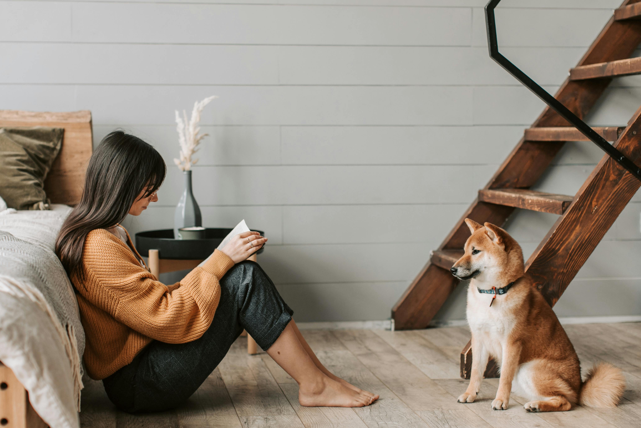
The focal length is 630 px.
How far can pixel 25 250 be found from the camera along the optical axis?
1381 millimetres

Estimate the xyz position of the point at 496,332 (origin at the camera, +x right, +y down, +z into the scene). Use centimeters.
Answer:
(52, 35, 188)

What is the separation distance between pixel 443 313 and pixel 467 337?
9.8 inches

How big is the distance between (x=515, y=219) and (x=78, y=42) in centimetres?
213

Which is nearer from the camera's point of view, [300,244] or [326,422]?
[326,422]

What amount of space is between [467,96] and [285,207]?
986mm

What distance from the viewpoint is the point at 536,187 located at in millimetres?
3012

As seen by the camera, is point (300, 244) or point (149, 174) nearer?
point (149, 174)

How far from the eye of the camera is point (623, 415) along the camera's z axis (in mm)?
1852

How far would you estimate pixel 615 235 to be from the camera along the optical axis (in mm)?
3056

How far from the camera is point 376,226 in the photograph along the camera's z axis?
2.92 meters

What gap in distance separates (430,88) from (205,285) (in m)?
1.66

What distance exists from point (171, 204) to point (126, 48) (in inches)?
27.5

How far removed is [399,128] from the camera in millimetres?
2890

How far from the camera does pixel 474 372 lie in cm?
198

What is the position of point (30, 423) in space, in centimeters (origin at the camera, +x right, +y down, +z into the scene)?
(-53, 38, 114)

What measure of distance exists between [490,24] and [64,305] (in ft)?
5.04

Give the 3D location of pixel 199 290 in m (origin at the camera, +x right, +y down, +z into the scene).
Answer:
(-0.32, 0.20, 1.66)

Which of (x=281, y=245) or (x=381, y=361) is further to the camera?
(x=281, y=245)

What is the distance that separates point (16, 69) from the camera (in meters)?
2.62

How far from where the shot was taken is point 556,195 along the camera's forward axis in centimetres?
248

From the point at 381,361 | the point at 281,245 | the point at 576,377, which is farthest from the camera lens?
the point at 281,245

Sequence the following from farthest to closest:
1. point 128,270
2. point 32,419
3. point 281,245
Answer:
point 281,245
point 128,270
point 32,419
